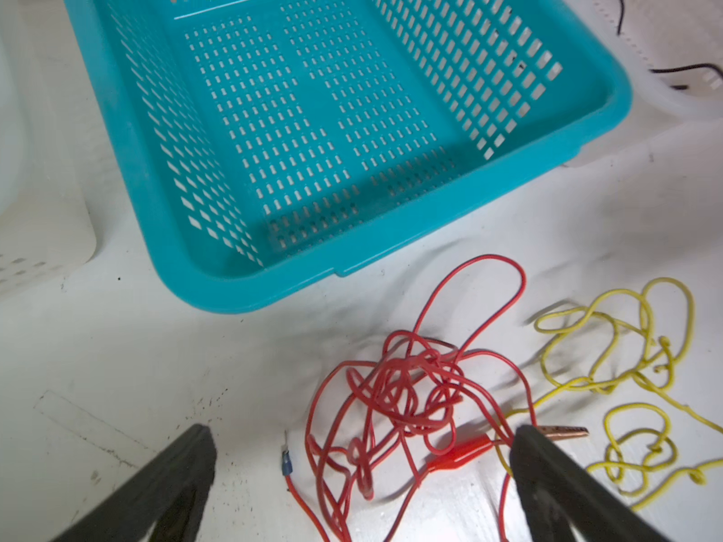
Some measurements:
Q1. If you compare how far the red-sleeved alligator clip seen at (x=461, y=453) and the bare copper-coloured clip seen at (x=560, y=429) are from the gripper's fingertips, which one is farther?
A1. The bare copper-coloured clip

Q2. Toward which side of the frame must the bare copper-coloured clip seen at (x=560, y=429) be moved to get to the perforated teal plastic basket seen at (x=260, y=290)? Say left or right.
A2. Left

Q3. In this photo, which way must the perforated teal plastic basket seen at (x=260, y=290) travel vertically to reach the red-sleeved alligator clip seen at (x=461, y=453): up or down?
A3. Down

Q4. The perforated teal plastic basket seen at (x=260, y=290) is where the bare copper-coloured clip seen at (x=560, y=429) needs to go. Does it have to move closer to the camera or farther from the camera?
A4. Closer

